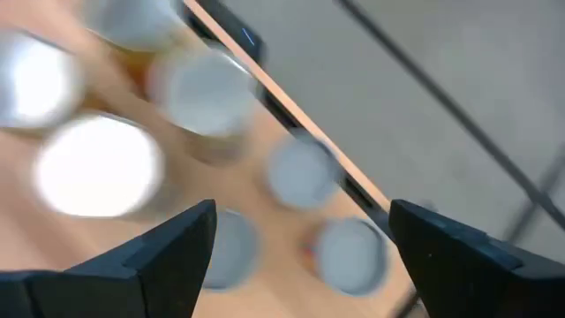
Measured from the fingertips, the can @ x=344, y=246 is 0.141 metres away.
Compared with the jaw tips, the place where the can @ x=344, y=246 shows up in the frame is lower.
